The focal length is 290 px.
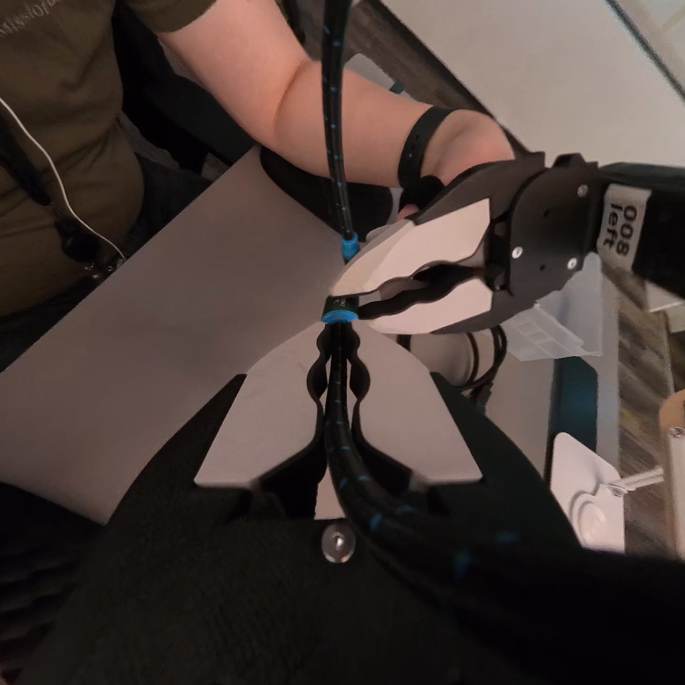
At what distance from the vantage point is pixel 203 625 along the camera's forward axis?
41 mm

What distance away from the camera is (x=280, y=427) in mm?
77

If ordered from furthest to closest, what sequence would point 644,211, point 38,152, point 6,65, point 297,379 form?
point 38,152 > point 6,65 > point 644,211 > point 297,379

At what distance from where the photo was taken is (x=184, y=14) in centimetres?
24.6

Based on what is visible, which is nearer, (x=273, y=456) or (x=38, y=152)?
(x=273, y=456)

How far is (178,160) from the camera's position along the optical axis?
0.548 metres

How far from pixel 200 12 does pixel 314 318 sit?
0.285m

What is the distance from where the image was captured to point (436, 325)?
17.4 centimetres

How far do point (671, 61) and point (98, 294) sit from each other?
3.155 m

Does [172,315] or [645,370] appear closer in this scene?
[172,315]

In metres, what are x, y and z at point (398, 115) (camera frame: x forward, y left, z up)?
(0.241, -0.047, 0.191)

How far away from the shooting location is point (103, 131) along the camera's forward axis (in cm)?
27.9

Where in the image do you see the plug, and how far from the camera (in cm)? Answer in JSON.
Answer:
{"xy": [339, 305], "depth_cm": 15.3}

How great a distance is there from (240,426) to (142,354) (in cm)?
23.4

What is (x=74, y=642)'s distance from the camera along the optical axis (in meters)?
0.042

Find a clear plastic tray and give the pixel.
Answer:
[548,333]

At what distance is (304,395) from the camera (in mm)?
87

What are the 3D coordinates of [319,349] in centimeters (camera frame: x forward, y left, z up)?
(10.8, 0.9, -0.3)

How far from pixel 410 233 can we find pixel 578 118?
297.4 cm
